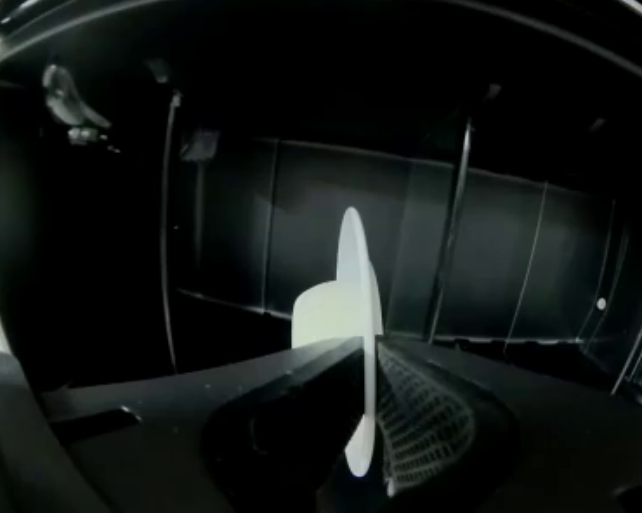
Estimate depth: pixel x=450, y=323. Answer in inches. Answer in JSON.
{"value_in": 16.5}

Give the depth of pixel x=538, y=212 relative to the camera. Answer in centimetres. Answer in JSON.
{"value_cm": 33.6}

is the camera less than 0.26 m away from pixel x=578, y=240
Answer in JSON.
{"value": false}

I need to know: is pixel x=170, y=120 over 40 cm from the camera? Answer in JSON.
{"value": false}

